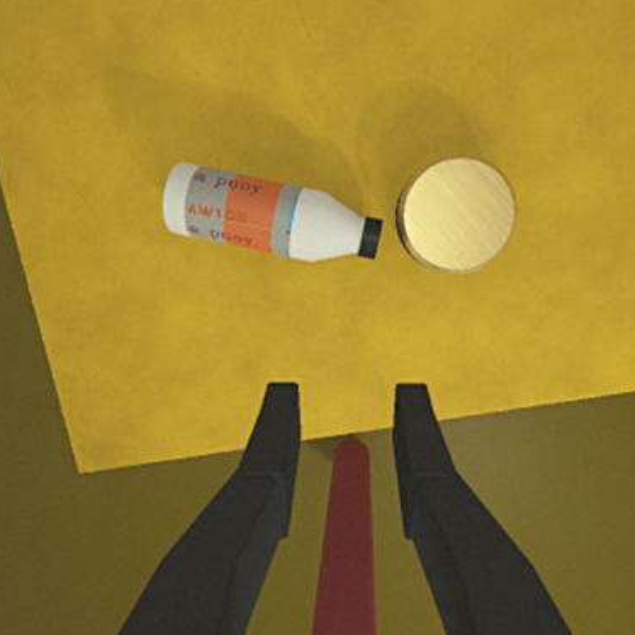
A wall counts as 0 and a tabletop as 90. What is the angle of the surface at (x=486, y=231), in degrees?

approx. 90 degrees

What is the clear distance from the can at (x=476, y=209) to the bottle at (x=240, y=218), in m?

approx. 0.010 m

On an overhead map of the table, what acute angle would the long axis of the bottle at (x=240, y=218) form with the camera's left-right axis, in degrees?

approx. 11 degrees

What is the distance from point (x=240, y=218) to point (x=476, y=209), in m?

approx. 0.165 m

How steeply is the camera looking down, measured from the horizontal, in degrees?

approx. 78 degrees

